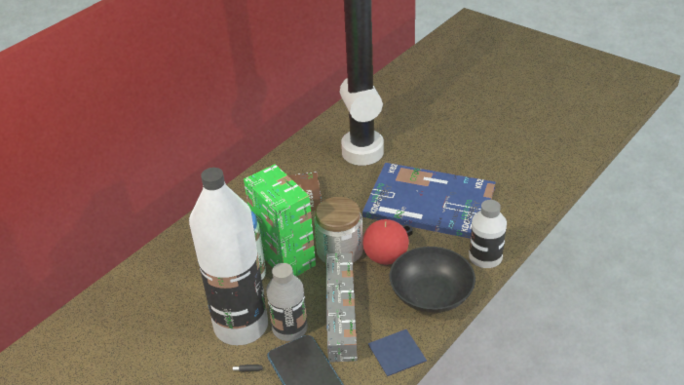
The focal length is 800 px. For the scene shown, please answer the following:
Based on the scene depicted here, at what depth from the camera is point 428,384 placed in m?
2.089

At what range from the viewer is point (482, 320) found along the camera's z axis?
224.1 cm

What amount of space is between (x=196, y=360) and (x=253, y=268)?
0.185 m

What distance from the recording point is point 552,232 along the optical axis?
2.488 meters

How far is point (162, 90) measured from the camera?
152.6cm

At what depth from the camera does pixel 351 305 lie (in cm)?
124.9

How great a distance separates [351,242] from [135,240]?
1.742ft

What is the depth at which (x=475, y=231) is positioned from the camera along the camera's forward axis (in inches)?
51.74

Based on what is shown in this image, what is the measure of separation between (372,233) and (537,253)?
121.7 centimetres

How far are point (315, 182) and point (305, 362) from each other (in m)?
0.392

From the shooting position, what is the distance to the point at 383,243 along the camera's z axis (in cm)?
132.2

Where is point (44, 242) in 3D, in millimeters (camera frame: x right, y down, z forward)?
(-540, 90, 1442)

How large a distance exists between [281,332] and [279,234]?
15.4 cm

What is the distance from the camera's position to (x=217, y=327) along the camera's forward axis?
124.1 cm

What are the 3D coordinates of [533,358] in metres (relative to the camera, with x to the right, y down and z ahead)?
(0.503, 0.436, 2.139)

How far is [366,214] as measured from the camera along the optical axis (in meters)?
1.452

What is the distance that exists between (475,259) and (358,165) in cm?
33.5

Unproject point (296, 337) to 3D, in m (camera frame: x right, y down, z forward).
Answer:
(-0.071, 0.226, 1.252)
